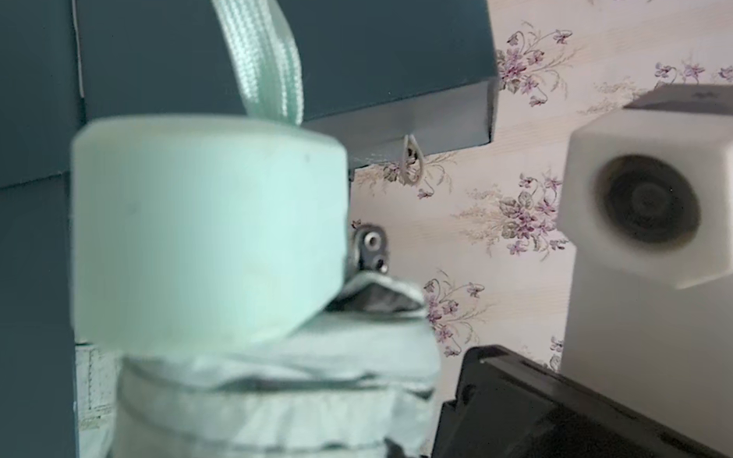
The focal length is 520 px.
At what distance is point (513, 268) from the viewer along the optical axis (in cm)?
86.5

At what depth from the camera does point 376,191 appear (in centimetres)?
89.2

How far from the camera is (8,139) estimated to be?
0.19m

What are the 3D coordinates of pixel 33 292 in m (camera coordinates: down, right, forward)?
(0.024, -0.133, 0.193)

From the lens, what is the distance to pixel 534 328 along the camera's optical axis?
86.1 centimetres

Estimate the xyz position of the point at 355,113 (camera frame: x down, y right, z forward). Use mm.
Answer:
(-34, -5, 165)

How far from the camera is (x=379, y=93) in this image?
159 millimetres

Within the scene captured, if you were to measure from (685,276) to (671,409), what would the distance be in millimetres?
36

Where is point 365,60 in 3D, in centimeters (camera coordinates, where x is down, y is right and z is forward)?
(-4.8, -0.1, 16.0)

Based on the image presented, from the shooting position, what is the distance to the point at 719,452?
0.14 meters

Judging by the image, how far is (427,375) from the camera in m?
0.09

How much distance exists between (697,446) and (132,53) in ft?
0.64

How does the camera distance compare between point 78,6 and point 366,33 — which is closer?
point 366,33

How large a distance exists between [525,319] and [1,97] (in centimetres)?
79.3

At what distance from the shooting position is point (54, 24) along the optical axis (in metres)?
0.18

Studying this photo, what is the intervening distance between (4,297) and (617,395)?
0.22 meters

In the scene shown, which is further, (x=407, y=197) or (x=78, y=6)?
(x=407, y=197)

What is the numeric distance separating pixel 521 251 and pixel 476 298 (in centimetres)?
9.6

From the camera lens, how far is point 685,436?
0.14 meters

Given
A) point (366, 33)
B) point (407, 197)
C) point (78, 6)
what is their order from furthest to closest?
point (407, 197) → point (78, 6) → point (366, 33)

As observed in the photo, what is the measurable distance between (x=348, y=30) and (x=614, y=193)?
84mm

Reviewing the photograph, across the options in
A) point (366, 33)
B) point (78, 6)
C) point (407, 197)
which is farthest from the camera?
point (407, 197)
